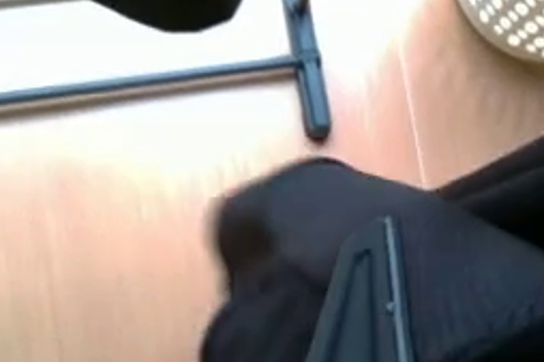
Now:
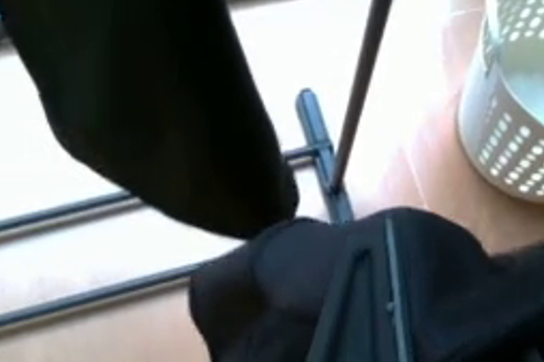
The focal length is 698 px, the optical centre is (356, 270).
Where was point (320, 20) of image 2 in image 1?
out of view
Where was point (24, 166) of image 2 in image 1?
out of view
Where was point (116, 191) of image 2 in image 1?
out of view
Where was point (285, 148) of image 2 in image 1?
out of view
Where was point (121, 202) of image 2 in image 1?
out of view
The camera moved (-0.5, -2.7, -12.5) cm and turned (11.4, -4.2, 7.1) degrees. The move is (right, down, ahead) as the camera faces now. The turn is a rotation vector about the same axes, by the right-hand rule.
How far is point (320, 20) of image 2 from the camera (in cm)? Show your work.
Same point in image 1: out of view, so can't triangulate
Depth by eye ≈ 141.0 cm
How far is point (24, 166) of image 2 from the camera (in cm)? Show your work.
Same point in image 1: out of view, so can't triangulate
Depth by eye ≈ 125.9 cm
